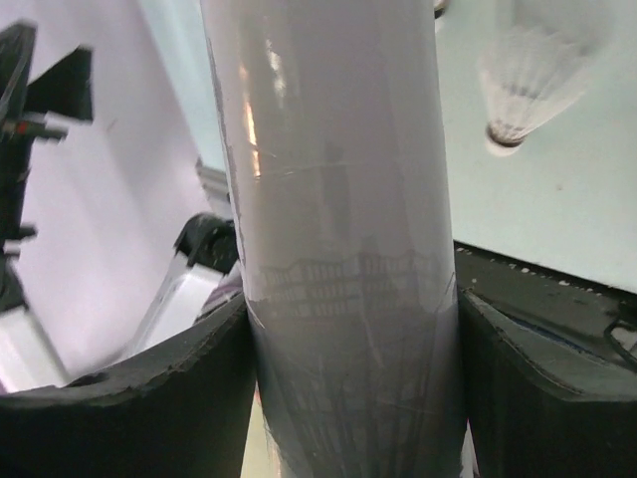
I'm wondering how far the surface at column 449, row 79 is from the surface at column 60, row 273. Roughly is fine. 30 inches
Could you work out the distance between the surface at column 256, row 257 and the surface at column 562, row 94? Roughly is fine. 10 inches
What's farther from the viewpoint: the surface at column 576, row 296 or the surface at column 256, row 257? the surface at column 576, row 296
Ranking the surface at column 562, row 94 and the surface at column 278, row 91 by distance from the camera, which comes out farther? the surface at column 562, row 94
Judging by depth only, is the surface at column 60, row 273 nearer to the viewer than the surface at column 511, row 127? no
